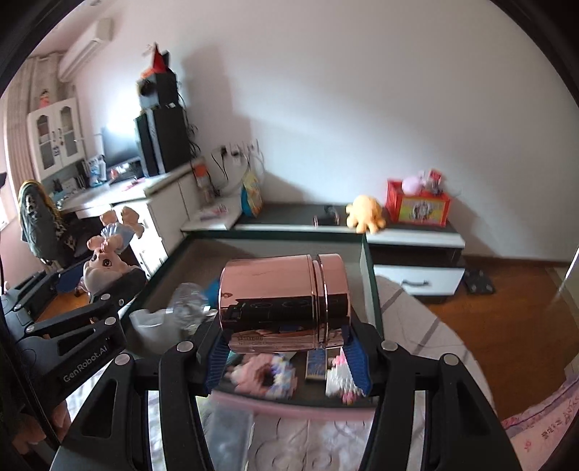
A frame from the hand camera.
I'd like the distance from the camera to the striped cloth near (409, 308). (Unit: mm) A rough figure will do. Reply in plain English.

Around 245 mm.

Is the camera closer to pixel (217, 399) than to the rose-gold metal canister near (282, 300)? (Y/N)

N.

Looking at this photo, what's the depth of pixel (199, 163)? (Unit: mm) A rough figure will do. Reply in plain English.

I'd say 1200 mm.

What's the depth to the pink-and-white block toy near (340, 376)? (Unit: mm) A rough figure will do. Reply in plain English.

Approximately 165 mm.

